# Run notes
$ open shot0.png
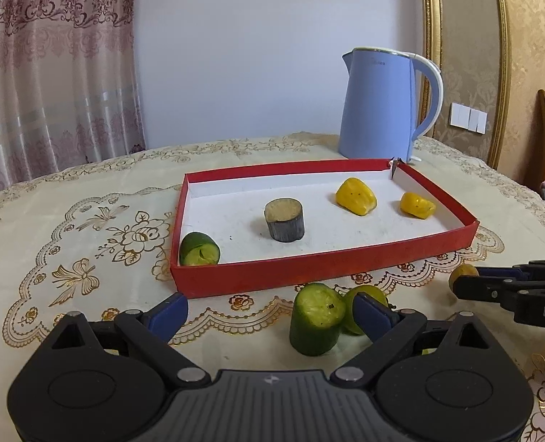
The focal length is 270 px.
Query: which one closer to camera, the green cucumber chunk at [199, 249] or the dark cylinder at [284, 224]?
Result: The green cucumber chunk is closer.
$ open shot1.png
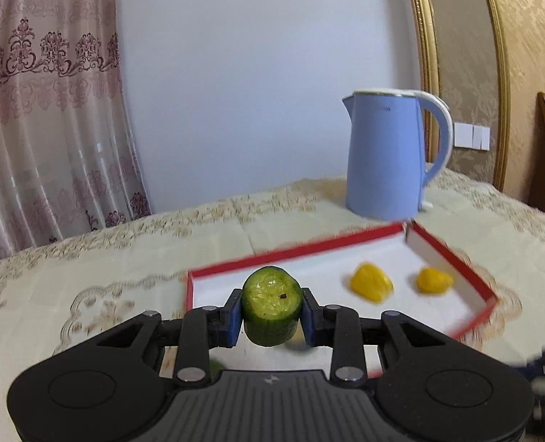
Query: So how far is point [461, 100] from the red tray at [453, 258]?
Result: Best guess: 80.0 cm.
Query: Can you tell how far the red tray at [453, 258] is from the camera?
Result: 28.4 cm, roughly.
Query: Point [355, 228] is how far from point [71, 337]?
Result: It comes to 46.3 cm.
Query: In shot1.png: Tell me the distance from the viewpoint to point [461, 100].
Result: Close to 72.6 cm.
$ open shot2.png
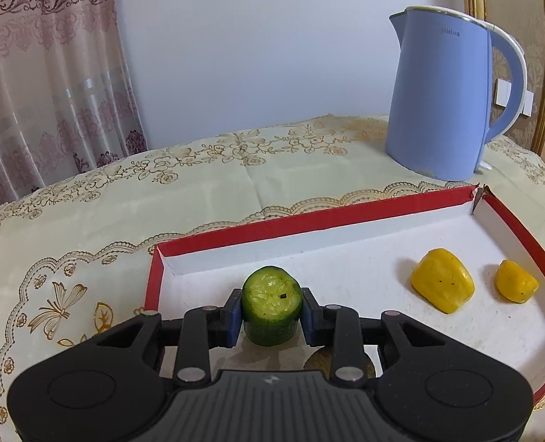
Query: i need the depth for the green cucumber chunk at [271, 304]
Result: 13.5 cm or so.
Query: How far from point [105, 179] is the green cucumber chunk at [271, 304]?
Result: It comes to 36.4 cm.
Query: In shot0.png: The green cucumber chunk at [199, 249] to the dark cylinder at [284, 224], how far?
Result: The distance is about 7.9 cm.
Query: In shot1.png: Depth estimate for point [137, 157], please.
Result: About 117.7 cm from the camera.
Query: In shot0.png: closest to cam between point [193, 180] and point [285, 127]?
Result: point [193, 180]
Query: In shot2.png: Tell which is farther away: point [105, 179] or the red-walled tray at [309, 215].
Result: point [105, 179]
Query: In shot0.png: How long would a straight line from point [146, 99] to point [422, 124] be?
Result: approx 119.7 cm
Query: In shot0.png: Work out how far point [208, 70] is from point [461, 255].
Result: About 114.6 cm apart.
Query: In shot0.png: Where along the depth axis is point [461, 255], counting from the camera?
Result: That's 24.7 cm.
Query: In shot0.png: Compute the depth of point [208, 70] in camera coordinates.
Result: 101.8 cm, roughly.
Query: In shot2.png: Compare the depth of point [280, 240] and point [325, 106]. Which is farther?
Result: Point [325, 106] is deeper.
